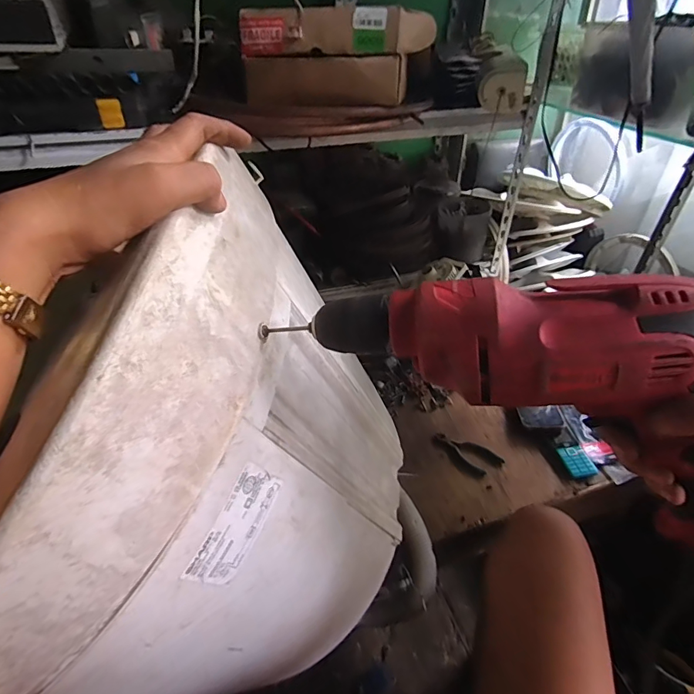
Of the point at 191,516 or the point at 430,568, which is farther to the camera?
the point at 430,568

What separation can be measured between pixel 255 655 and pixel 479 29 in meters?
1.45

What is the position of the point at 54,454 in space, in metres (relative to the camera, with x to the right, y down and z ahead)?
(-0.122, 0.045, 0.182)

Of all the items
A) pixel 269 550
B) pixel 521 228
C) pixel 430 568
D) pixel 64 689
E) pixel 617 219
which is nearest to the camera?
pixel 64 689

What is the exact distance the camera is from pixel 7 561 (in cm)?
18.0

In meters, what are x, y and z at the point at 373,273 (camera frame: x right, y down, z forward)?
(0.065, -0.181, 1.079)

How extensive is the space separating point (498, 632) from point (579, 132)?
5.081 feet

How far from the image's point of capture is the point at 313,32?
0.70 metres

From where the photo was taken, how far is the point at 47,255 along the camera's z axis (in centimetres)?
20.3

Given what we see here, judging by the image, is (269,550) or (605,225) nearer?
(269,550)

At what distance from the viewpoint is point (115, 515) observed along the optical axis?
212mm

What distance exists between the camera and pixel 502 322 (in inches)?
9.33

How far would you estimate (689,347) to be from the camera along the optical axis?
222 mm

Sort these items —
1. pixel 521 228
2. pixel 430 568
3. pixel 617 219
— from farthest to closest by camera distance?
1. pixel 617 219
2. pixel 521 228
3. pixel 430 568

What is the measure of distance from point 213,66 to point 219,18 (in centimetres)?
17.7

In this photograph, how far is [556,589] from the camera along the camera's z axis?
555mm

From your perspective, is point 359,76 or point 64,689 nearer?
point 64,689

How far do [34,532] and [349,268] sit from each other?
3.106 ft

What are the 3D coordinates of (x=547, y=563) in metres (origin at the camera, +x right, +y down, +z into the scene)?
(0.264, 0.285, 0.574)

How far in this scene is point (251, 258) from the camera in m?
0.30

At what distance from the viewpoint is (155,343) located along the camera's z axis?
8.44 inches

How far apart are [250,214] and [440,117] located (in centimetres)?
76.4

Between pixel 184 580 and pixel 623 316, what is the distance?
0.30m
